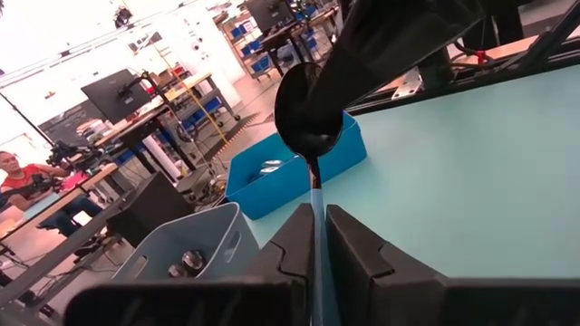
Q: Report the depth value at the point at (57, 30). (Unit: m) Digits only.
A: 3.94
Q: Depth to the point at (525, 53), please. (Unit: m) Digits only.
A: 0.43
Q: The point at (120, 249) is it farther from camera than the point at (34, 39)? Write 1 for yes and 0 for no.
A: 0
